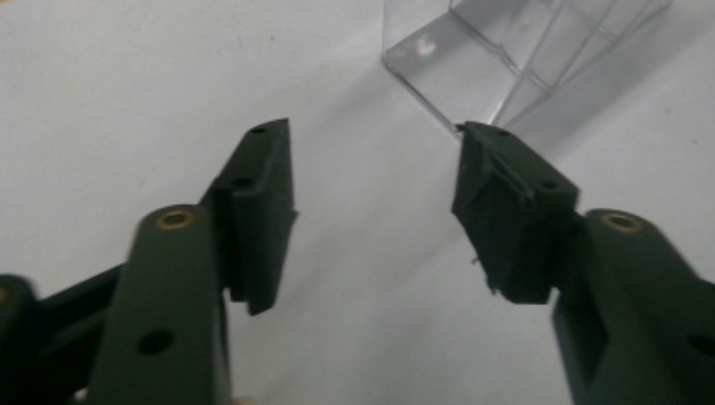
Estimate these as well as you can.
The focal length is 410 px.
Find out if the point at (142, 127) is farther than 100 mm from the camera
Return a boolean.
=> true
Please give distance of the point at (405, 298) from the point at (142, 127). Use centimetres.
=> 12.1 cm
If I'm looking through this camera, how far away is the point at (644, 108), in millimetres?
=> 162 mm
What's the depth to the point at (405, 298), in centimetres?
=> 13.5 cm
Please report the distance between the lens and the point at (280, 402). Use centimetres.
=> 12.3 cm
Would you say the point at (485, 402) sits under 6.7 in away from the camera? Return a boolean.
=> true
